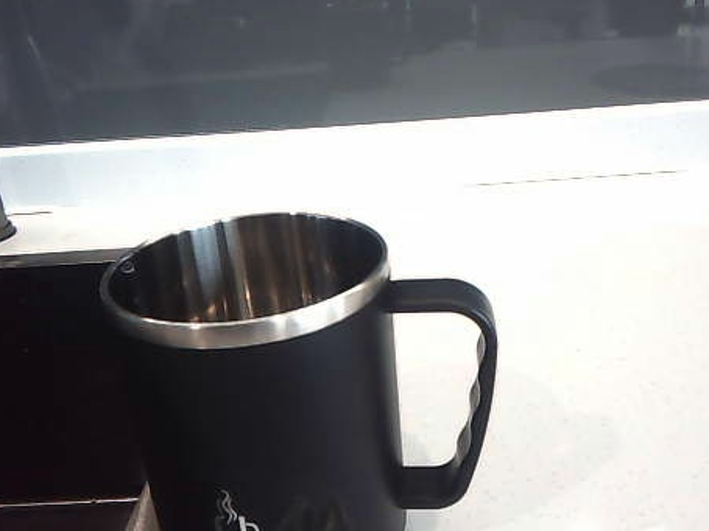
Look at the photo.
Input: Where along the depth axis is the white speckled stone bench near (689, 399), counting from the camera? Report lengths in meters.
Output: Approximately 0.316 m
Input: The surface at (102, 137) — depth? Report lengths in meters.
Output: Approximately 0.621 m
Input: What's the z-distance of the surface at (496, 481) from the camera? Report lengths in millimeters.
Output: Approximately 278 mm
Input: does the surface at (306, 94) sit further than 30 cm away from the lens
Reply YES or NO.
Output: YES
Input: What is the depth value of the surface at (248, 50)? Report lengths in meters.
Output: Approximately 0.587 m
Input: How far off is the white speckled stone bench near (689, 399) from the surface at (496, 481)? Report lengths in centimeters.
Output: Approximately 10.6 cm
